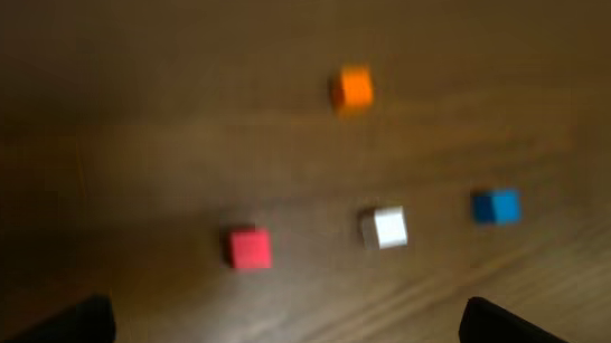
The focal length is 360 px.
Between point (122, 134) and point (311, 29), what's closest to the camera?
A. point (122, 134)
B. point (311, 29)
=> A
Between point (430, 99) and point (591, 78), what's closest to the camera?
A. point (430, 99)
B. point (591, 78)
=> A
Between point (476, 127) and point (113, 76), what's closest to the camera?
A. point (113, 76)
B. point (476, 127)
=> A
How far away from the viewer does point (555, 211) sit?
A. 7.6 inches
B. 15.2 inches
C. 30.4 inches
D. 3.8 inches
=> B
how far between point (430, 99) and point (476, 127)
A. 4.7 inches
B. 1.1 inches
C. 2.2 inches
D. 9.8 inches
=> C
